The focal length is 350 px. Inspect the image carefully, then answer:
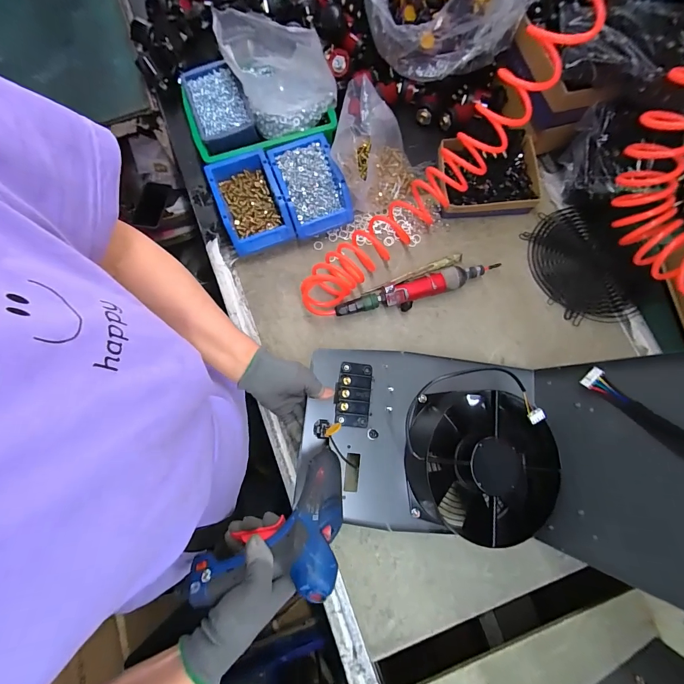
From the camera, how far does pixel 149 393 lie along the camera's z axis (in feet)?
0.819

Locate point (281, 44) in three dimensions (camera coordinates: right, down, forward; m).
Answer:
(-0.101, -0.501, 0.587)

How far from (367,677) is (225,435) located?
1.368ft

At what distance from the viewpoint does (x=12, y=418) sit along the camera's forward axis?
0.560 feet

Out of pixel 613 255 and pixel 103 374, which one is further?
pixel 613 255

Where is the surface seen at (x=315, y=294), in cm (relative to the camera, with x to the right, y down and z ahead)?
(-4.8, -8.4, 61.8)

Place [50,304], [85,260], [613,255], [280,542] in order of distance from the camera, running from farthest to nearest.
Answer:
[613,255], [280,542], [85,260], [50,304]

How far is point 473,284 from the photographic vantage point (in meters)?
0.626

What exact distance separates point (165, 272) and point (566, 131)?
2.287ft

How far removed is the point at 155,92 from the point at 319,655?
131.7 cm

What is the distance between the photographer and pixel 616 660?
0.504m

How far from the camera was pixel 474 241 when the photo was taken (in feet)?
2.116

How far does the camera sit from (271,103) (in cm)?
59.4

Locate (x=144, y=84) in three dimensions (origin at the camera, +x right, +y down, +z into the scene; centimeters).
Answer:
(-39.9, -52.3, 70.5)

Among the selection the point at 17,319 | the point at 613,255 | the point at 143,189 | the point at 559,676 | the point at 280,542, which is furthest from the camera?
the point at 143,189

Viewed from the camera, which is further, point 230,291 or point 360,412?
point 230,291

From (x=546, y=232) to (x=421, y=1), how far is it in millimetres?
469

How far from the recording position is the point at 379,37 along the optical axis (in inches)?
25.35

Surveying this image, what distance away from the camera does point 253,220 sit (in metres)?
0.629

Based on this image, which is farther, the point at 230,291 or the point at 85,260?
the point at 230,291

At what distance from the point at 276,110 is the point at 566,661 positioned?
0.968 meters

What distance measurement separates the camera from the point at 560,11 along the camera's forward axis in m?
0.609

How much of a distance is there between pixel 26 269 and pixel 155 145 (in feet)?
3.377
